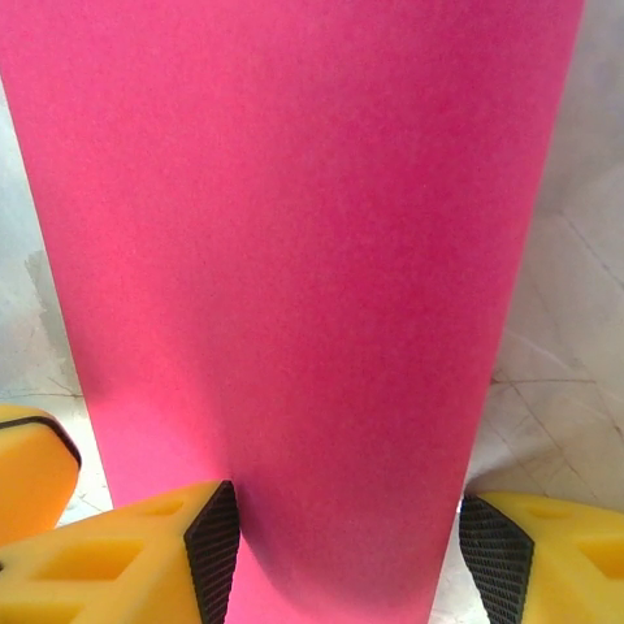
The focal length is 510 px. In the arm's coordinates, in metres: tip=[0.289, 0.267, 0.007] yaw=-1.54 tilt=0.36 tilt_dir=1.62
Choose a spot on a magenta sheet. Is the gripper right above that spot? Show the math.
Magenta sheet: at (285, 187)
Going straight down, the gripper lands at: (358, 506)
Gap right in the image ≈ -0.010 m
Gap up in the image ≈ 0.057 m
Image right, in the arm's axes = (cos(yaw), sin(yaw)) = (cos(-1.54), sin(-1.54)) = (0.031, -1.000)
Image up, in the arm's axes = (-sin(yaw), cos(yaw)) = (1.000, 0.031)
Move = gap right · image right + gap up · image up = -0.010 · (0.031, -1.000) + 0.057 · (1.000, 0.031) = (0.057, 0.012) m
Goal = tip + move = (0.289, 0.267) + (0.057, 0.012) = (0.346, 0.279) m
Distance to move = √(0.057² + 0.012²) = 0.058 m
Lined up (within 0.02 m)? 0.058 ≥ 0.02, so no
